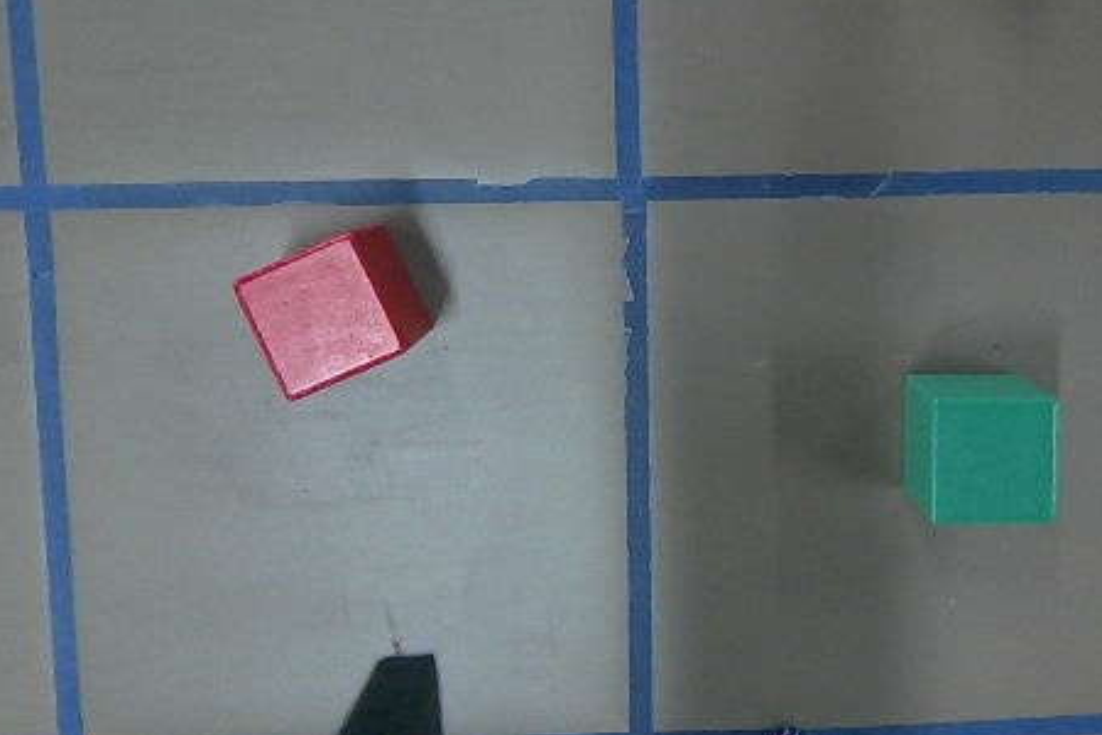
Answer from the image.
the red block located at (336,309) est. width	6.2 centimetres
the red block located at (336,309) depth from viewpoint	41.6 centimetres
